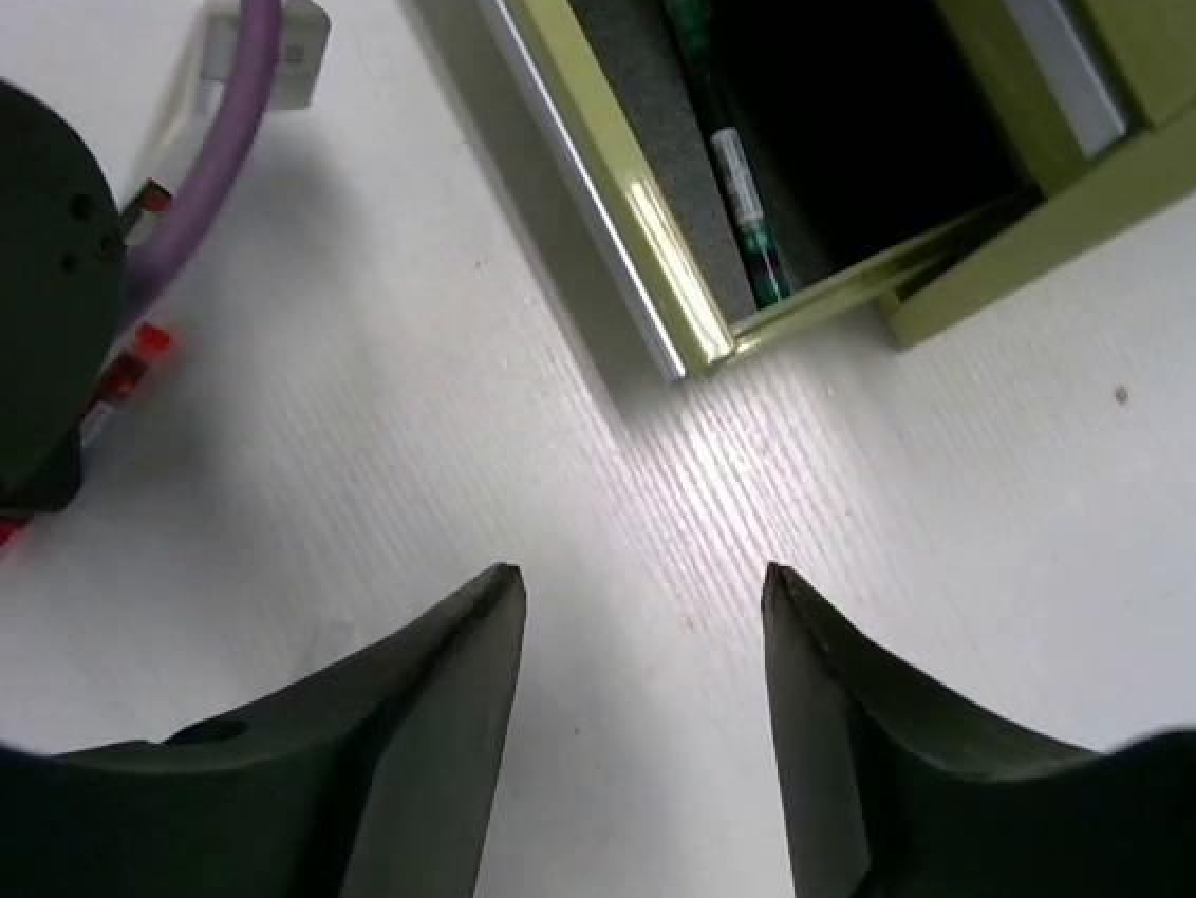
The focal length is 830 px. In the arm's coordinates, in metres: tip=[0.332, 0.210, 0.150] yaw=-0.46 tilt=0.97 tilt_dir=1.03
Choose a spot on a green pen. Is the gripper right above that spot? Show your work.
Green pen: at (706, 81)
Where the gripper would land: (612, 574)
Gap right in the picture ≈ 0.026 m
Gap up in the picture ≈ 0.157 m
Picture right, in the arm's axes = (cos(yaw), sin(yaw)) = (cos(-0.46), sin(-0.46)) = (0.896, -0.444)
Picture up, in the arm's axes = (-sin(yaw), cos(yaw)) = (0.444, 0.896)
Move = gap right × picture right + gap up × picture up = 0.026 × (0.896, -0.444) + 0.157 × (0.444, 0.896) = (0.093, 0.129) m
New position = tip + move = (0.332, 0.210) + (0.093, 0.129) = (0.425, 0.339) m
Distance to move = √(0.093² + 0.129²) = 0.159 m
Lined up (within 0.02 m)? 0.159 ≥ 0.02, so no
